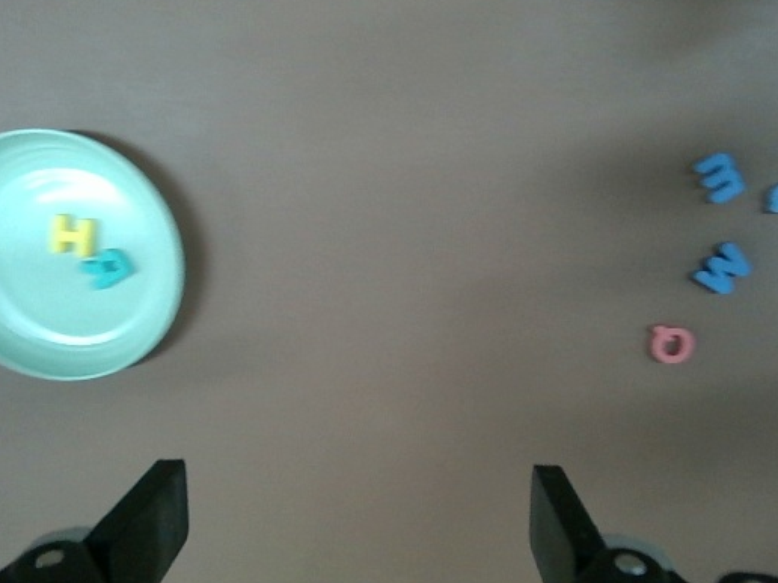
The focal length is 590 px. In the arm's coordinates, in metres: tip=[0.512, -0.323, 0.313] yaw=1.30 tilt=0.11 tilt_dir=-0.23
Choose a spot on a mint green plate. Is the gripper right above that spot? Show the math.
Mint green plate: pixel (27, 305)
Going straight down, the gripper lands at: (382, 271)
Offset right in the image ≈ -0.292 m
Offset up in the image ≈ -0.023 m
Image right, in the arm's axes = (cos(yaw), sin(yaw)) = (cos(1.30), sin(1.30)) = (0.267, 0.964)
Image up, in the arm's axes = (-sin(yaw), cos(yaw)) = (-0.964, 0.267)
Move = offset right × image right + offset up × image up = -0.292 × (0.267, 0.964) + (-0.023) × (-0.964, 0.267) = (-0.056, -0.288) m
New position = tip + move = (0.512, -0.323) + (-0.056, -0.288) = (0.456, -0.611) m
Distance to move = √((-0.056)² + (-0.288)²) = 0.293 m
Lined up (within 0.02 m)? 0.293 ≥ 0.02, so no
